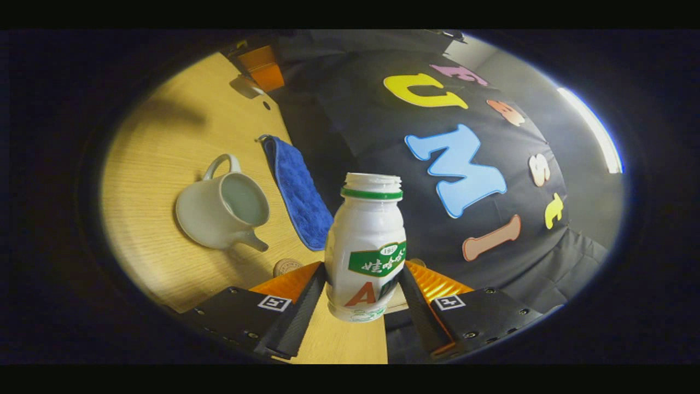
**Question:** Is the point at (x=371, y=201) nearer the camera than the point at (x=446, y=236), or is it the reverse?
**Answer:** the point at (x=371, y=201)

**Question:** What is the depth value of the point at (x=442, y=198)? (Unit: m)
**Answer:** 0.491 metres

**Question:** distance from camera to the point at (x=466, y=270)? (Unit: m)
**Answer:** 0.503 metres

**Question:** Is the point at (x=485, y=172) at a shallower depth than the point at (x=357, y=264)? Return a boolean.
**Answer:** false

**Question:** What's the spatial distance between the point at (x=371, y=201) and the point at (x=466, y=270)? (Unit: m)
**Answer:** 0.682 metres

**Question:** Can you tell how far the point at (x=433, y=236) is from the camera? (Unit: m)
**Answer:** 0.507 metres

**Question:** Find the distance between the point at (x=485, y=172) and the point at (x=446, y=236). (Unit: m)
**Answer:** 0.331 metres

